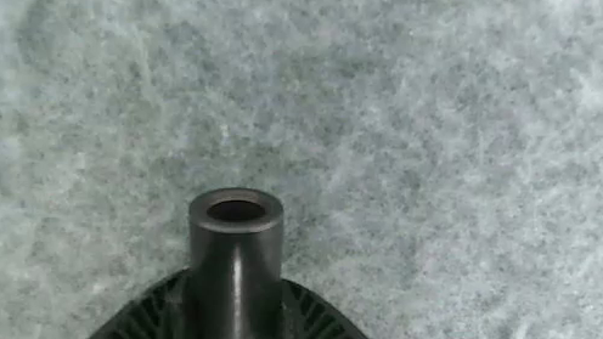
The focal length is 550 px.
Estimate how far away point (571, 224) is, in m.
0.138
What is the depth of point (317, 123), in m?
0.132
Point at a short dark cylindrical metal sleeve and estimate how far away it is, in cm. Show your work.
Position in the image: (234, 287)
Edge pixels: (189, 279), (280, 281)
Size in the image = sqrt((280 - 189)^2 + (281 - 279)^2) = 91 px
Real size ≈ 1.9 cm
Depth = focal length * real size / size in the image = 550 * 1.9 / 91 = 11.5 cm
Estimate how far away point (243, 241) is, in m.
0.106
